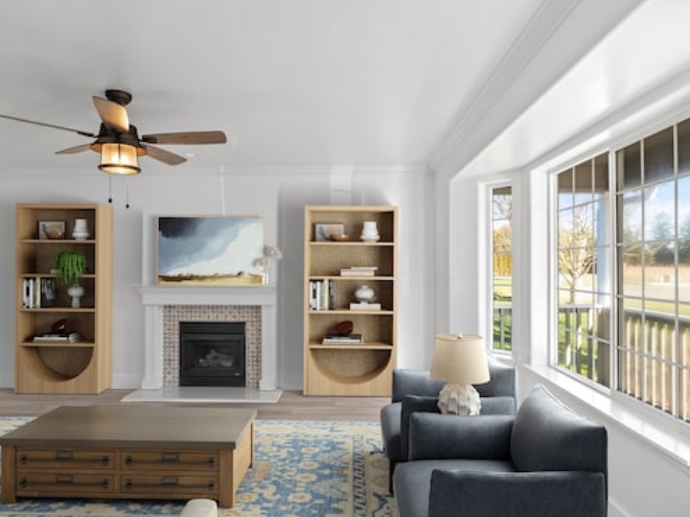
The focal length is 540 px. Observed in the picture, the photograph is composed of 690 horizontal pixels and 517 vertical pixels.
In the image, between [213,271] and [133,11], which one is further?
[213,271]

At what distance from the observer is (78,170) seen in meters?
5.97

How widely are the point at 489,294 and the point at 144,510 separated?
3.44 m

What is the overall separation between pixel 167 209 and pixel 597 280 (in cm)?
448

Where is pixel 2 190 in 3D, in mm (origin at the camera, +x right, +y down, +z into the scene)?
(-3871, -770, 6034)

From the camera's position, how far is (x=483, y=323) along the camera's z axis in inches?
199

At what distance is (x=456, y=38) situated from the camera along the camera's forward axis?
259 centimetres

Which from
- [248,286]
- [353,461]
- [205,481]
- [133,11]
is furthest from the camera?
[248,286]

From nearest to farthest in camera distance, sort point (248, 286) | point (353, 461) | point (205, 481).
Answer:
point (205, 481)
point (353, 461)
point (248, 286)

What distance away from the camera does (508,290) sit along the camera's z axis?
490cm

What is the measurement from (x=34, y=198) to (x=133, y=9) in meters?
4.57

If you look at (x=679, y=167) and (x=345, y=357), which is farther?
(x=345, y=357)

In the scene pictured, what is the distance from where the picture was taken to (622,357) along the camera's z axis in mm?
3156

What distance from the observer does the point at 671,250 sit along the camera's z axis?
8.67 ft

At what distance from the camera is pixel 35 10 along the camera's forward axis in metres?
2.31

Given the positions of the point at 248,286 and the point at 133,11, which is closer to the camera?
the point at 133,11

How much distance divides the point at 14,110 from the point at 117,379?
3.29 metres

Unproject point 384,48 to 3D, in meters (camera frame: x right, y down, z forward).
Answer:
(0.20, -1.06, 2.71)

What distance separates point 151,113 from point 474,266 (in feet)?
10.3

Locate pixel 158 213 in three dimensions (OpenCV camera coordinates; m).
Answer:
(-2.10, -0.50, 6.01)

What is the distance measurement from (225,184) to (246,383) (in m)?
2.24

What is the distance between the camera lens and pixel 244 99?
3.57 metres

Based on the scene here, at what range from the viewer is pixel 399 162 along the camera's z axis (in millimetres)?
5718
